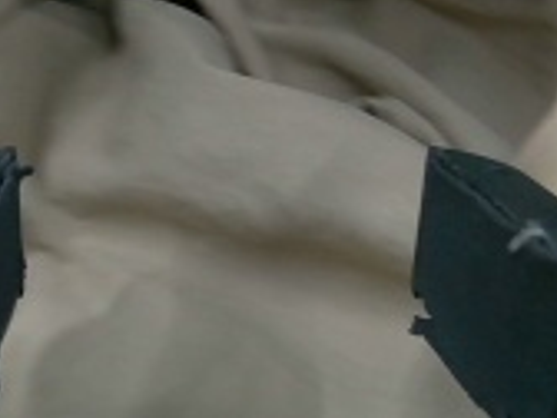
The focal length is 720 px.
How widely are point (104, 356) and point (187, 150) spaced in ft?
0.232

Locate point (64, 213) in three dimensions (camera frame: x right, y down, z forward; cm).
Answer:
(-7.2, 0.2, 23.5)

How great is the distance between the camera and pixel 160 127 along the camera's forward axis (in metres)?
0.240

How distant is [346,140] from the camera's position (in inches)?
9.78

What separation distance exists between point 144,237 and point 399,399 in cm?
9.4

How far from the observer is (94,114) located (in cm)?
24.4

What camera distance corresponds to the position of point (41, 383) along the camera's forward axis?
0.208 meters

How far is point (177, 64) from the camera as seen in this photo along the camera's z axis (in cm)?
24.8

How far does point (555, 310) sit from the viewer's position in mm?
80

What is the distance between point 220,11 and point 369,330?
122 mm

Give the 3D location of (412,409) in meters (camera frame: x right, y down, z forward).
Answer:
(0.039, 0.061, 0.234)

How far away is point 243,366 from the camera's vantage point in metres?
0.225

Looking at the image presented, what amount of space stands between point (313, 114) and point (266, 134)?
0.018 m

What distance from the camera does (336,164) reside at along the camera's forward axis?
0.801 ft

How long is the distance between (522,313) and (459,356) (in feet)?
0.055

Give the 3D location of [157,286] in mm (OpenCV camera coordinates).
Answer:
(-39, 25, 230)

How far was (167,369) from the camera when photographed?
0.713 feet

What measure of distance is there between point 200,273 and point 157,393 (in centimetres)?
4.1
